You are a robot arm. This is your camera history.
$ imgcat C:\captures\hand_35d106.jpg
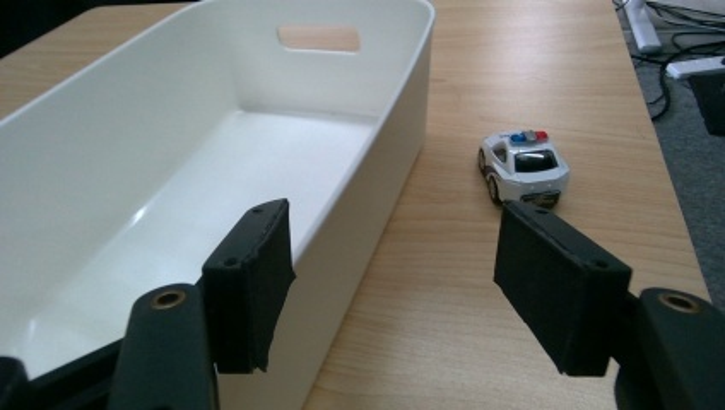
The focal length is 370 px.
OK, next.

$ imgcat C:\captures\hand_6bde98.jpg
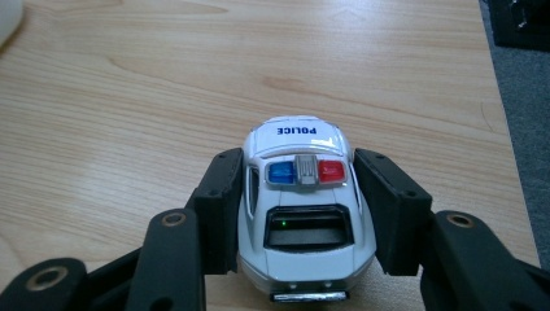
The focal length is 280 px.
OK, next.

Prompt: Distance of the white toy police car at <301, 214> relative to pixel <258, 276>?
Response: 0.7in

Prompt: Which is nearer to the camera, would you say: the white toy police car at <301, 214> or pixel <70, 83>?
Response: The white toy police car at <301, 214>

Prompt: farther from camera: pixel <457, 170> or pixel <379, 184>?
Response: Pixel <457, 170>

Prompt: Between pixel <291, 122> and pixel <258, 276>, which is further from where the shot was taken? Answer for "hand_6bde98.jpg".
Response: Pixel <291, 122>

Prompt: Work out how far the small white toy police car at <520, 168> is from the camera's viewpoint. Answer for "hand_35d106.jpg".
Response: 8.3in

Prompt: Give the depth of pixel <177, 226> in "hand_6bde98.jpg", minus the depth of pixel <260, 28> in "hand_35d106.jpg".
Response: -9.0in

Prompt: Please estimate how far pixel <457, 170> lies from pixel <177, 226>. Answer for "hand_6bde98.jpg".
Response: 4.5in

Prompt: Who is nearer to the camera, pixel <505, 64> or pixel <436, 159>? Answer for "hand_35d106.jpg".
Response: Pixel <436, 159>

